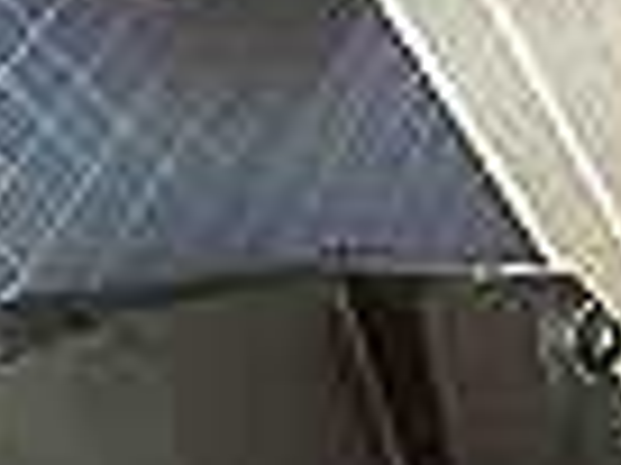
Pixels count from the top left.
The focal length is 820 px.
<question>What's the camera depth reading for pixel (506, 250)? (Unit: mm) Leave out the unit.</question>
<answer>1093</answer>
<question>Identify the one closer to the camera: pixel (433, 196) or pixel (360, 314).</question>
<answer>pixel (360, 314)</answer>
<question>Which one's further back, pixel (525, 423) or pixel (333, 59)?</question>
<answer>pixel (333, 59)</answer>
